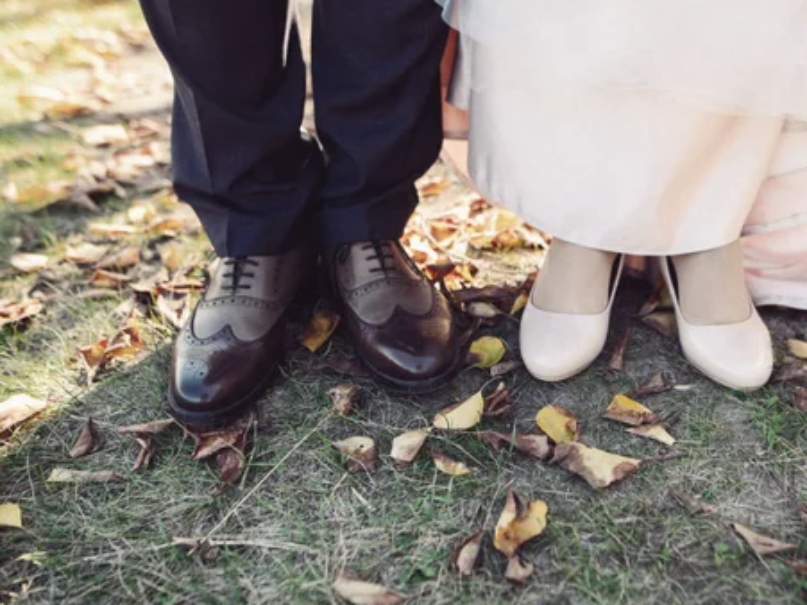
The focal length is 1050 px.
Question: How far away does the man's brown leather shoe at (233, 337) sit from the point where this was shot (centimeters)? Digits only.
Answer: 102.7

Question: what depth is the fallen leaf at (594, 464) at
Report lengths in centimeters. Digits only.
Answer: 95.1

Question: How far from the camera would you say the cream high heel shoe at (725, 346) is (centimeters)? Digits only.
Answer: 103.7

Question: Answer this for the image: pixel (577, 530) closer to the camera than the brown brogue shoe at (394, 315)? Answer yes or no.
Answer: yes

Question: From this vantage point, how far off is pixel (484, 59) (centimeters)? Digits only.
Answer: 98.0

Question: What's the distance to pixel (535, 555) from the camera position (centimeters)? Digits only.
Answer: 89.1

